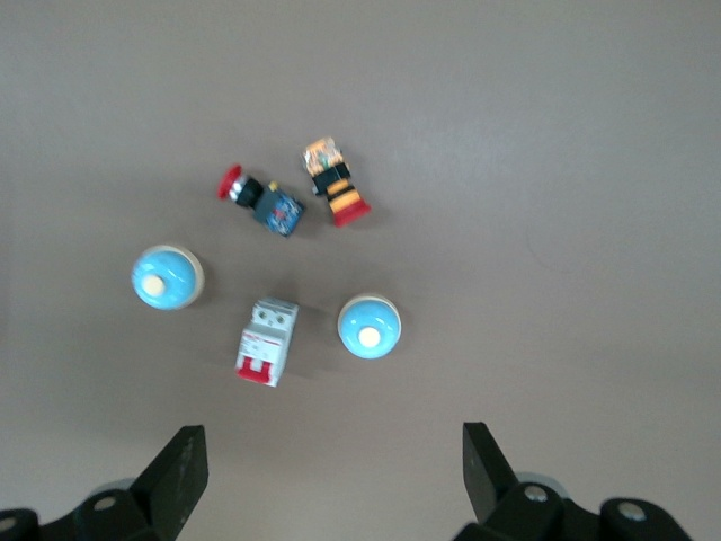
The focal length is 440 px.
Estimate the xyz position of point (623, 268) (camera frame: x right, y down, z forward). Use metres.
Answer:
(0.259, -0.003, 0.429)

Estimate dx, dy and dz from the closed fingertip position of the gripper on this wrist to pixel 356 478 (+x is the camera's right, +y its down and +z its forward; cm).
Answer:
(0.4, 17.5, 33.0)

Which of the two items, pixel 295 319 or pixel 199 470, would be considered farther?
pixel 295 319

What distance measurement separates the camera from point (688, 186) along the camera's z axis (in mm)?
410

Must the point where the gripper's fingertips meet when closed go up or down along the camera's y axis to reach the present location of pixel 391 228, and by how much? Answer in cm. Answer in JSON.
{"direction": "up", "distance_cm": 10.3}

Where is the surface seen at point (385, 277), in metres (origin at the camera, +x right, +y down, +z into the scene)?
(0.023, 0.006, 0.442)

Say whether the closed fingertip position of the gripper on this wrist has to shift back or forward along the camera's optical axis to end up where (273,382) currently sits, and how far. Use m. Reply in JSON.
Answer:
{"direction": "forward", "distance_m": 0.257}

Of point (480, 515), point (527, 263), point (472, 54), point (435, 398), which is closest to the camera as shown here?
point (480, 515)

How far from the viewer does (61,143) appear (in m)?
0.42

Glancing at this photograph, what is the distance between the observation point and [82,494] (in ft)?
1.68

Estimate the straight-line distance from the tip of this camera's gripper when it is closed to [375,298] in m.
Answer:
0.28

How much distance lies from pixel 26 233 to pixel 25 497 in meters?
0.32

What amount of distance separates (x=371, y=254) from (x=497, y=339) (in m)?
0.16

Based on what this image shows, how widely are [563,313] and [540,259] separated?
63 millimetres

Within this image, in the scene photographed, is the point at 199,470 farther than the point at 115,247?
No

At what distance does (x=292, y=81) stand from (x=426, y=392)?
0.34 meters

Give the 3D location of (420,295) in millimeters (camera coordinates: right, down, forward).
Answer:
(59, 24, 444)

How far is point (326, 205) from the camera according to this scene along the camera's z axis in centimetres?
42.8

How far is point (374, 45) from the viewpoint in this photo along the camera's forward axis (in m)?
0.39

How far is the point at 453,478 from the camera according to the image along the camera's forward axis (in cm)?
48.9

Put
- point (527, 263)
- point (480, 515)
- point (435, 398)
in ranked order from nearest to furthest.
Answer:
point (480, 515) < point (527, 263) < point (435, 398)

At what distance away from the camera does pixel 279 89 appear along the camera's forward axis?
40.4 centimetres

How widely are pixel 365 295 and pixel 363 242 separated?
0.05 meters

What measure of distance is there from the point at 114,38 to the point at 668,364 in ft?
2.08

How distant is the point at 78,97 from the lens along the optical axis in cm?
41.3

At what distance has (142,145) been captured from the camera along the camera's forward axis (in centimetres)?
42.1

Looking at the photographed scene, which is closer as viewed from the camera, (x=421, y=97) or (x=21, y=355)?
(x=421, y=97)
